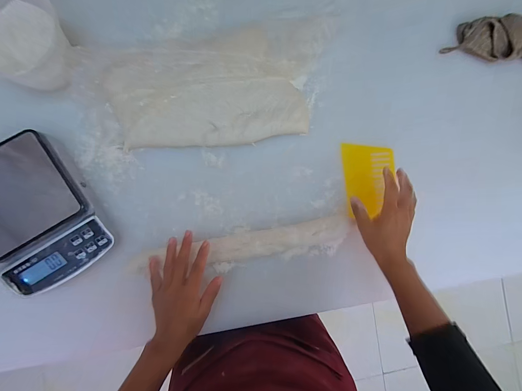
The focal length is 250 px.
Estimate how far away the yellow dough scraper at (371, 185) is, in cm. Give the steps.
Edges: (370, 145), (370, 217)
Actual span ~ 13.9 cm
Apparent span = 217 - 145 = 72 px
Distance = focal length * actual span / apparent span = 250 * 13.9 / 72 = 48.3 cm
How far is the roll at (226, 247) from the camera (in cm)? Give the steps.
Edges: (128, 268), (350, 228)
Actual span ~ 38.2 cm
Apparent span = sqrt((350 - 128)**2 + (268 - 228)**2) = 226 px
Distance = focal length * actual span / apparent span = 250 * 38.2 / 226 = 42.3 cm
